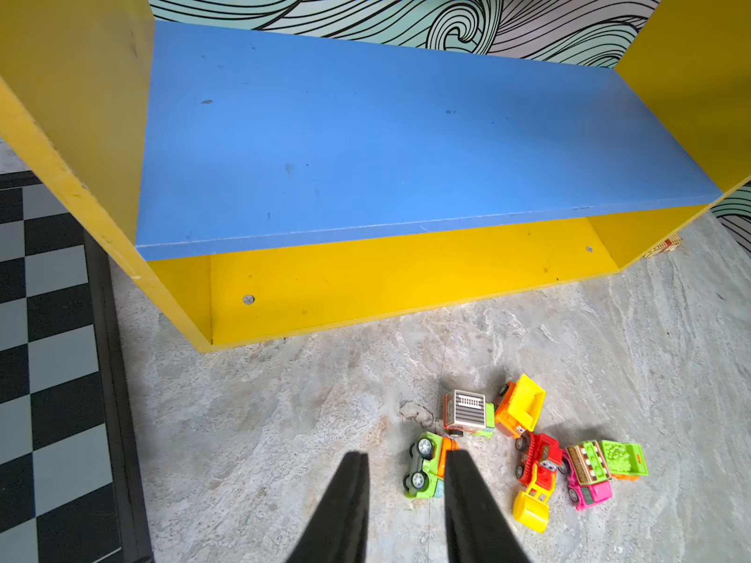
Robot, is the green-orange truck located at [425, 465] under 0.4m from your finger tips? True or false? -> True.
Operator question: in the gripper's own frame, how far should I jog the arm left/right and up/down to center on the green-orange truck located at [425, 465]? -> Right: 0.015m, down: 0.141m.
